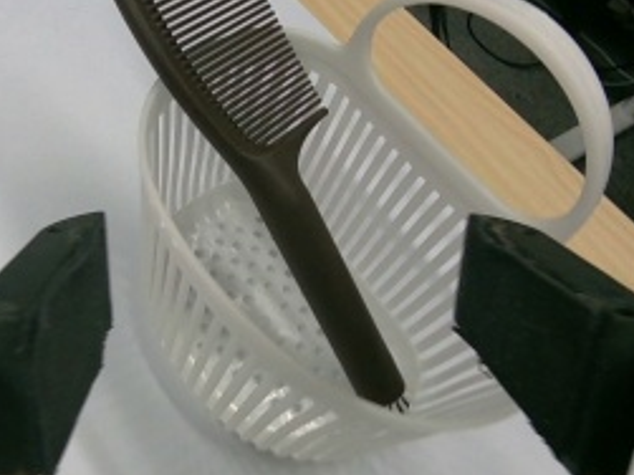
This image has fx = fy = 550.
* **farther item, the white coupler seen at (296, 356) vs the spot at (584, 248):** not in this picture
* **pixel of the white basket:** (248, 332)
